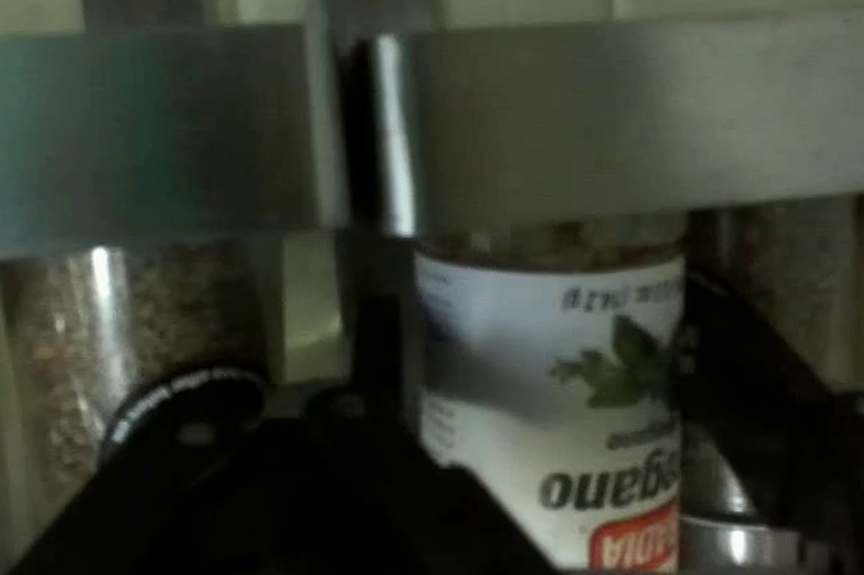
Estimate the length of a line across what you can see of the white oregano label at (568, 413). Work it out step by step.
Physical size ≈ 3.9 cm
Edge pixels: (422, 413), (676, 414)
Size in the image = √((676 − 422)² + (414 − 413)²) = 254 px
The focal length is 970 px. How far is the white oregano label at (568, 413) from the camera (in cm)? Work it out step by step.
Distance = focal length × physical size ÷ size in the image = 970 × 3.9 ÷ 254 = 14.9 cm
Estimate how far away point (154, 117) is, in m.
0.111
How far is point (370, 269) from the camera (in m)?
0.203
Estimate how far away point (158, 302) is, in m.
0.135
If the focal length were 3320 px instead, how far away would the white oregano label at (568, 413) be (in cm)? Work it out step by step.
Distance = focal length × physical size ÷ size in the image = 3320 × 3.9 ÷ 254 = 51.0 cm
